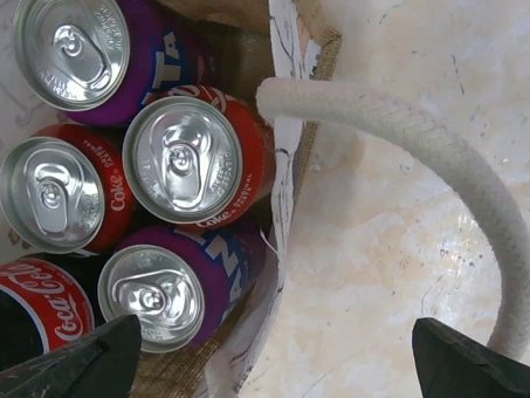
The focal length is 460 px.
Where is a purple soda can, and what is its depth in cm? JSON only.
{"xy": [100, 52], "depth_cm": 19.0}
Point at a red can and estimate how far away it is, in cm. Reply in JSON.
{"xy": [63, 190], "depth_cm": 20.7}
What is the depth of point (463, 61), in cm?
27.5
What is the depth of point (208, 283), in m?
0.215
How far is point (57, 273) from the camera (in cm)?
21.5
